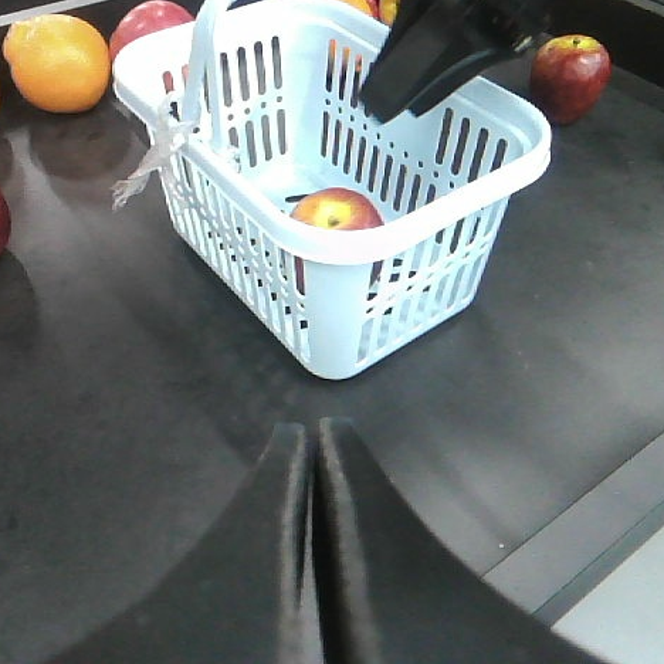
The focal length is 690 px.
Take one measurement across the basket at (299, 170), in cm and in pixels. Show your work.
Real size ≈ 28.7 cm
Opposite edges: (114, 69), (482, 271)
Apparent size = √((482 − 114)² + (271 − 69)²) = 420 px
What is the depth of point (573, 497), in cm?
41.3
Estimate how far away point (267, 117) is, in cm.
61.4
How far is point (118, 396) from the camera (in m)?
0.47
